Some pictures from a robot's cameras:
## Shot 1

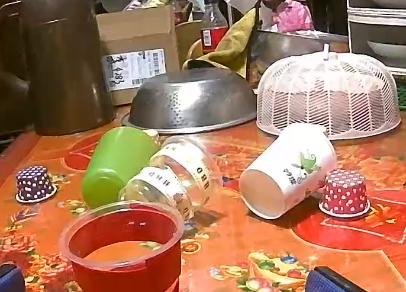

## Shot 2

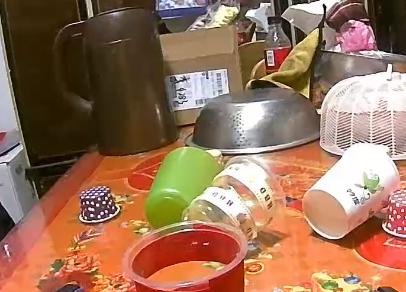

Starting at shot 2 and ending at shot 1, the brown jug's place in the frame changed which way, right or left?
Left.

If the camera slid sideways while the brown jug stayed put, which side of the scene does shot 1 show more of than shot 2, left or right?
Right.

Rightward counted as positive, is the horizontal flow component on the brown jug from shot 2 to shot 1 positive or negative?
Negative.

